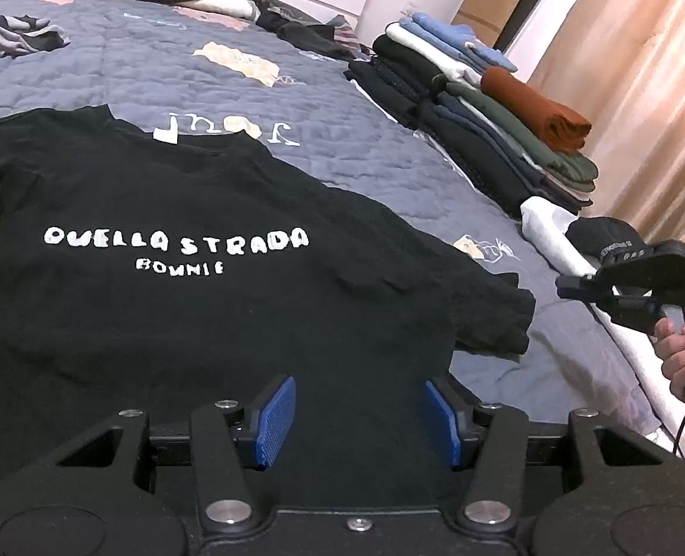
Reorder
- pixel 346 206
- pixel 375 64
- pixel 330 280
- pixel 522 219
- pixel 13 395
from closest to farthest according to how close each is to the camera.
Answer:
pixel 13 395 < pixel 330 280 < pixel 346 206 < pixel 522 219 < pixel 375 64

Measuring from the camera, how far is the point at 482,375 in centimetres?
37.9

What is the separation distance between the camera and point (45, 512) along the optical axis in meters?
0.052

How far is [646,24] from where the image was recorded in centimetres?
117.9

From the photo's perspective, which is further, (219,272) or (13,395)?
(219,272)

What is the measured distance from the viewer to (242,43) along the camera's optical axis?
1.027 m

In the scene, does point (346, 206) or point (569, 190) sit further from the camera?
point (569, 190)

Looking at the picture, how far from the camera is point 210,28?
1.049 meters

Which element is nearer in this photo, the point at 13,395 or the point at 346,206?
the point at 13,395

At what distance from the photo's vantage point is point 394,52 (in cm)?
102.9

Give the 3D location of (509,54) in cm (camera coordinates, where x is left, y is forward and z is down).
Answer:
(-78.0, 180.2, -106.2)

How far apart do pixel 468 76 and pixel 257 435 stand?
950 mm

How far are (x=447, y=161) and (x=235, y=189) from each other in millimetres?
561

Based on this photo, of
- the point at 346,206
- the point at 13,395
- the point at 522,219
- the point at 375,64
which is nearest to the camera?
the point at 13,395

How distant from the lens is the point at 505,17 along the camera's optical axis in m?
1.724

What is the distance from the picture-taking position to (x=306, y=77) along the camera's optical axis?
98.7 centimetres

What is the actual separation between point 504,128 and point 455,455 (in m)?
0.814

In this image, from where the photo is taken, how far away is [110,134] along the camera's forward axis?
1.308 ft

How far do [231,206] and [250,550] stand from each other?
1.233ft

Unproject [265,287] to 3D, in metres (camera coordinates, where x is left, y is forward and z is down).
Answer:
(0.060, 0.341, 0.008)

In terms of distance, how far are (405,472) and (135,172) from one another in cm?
34.3

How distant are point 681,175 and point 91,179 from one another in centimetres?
160.2

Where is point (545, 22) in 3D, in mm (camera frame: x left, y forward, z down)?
(-909, 1609, -1162)
